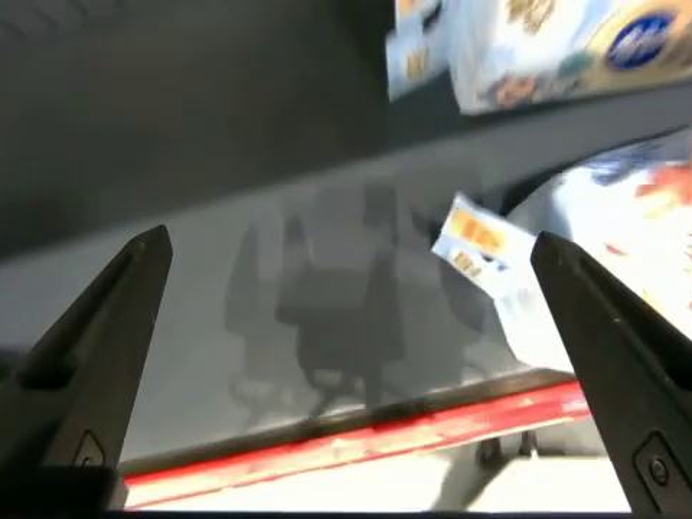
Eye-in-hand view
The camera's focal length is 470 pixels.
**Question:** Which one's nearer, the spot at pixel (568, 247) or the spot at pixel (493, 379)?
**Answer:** The spot at pixel (568, 247)

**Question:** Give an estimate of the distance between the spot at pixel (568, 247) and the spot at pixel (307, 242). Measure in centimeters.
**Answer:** 17.8 cm

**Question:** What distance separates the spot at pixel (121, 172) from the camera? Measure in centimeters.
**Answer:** 31.1 cm

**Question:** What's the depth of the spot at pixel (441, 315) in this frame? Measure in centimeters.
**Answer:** 25.9 cm

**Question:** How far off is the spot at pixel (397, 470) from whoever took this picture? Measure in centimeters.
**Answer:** 24.7 cm

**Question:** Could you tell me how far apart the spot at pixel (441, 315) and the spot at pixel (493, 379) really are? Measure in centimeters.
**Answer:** 4.2 cm

